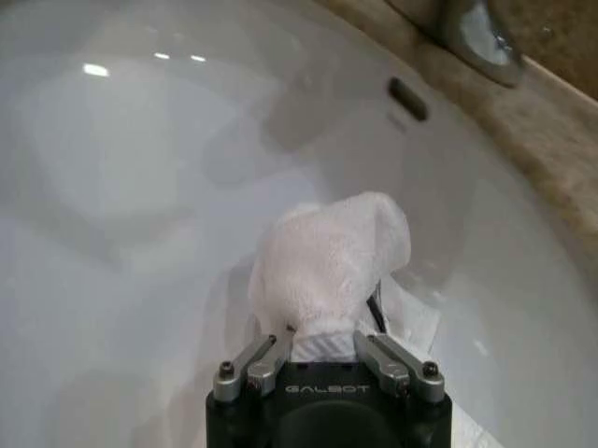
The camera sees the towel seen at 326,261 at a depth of 0.175m.
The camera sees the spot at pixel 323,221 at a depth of 0.189m.
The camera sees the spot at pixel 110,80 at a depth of 0.291m.
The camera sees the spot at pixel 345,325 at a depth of 0.157m.
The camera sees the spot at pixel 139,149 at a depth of 0.281m.
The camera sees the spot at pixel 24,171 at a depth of 0.224m.
